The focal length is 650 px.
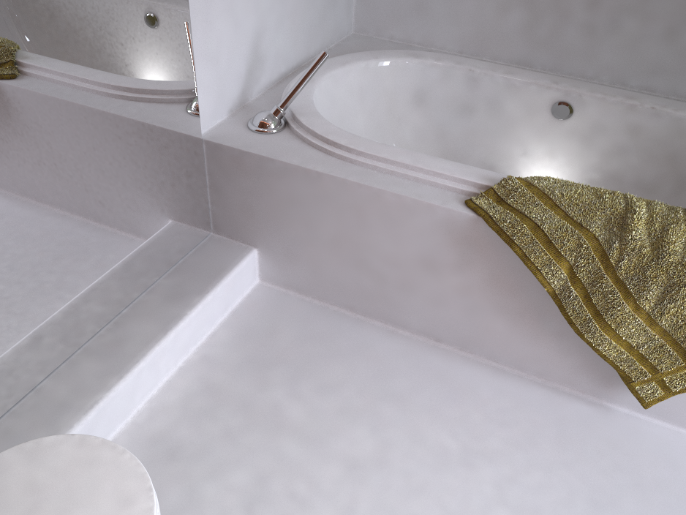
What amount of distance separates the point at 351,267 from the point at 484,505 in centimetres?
72

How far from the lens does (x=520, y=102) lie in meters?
2.25

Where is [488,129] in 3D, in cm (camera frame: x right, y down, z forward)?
(53, -46, 234)

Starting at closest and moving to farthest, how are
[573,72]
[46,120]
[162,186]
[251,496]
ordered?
[46,120] → [251,496] → [162,186] → [573,72]

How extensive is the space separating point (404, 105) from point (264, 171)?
2.65ft

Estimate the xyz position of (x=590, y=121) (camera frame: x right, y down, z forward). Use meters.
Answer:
(0.83, -0.45, 2.18)

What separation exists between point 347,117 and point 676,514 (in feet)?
5.07

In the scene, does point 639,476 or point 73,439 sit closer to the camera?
point 73,439

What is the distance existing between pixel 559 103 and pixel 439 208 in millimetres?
854

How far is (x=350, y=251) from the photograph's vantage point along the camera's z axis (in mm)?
1812

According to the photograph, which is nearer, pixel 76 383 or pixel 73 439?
pixel 73 439

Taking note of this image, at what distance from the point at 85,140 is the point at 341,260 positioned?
2.46 feet

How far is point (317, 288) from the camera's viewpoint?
195cm

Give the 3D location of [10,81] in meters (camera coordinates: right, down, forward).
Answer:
(-0.61, -0.32, 1.20)

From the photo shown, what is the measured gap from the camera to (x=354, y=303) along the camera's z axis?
6.29 ft

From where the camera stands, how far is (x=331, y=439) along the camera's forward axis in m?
1.58

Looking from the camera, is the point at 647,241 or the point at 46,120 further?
the point at 647,241

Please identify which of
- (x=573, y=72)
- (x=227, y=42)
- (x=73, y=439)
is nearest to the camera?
(x=73, y=439)

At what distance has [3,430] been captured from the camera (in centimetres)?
141

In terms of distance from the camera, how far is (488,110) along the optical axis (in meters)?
2.31

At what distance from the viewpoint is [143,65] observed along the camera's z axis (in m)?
1.51

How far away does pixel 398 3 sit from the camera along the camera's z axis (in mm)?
2453

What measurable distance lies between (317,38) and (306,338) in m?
1.13
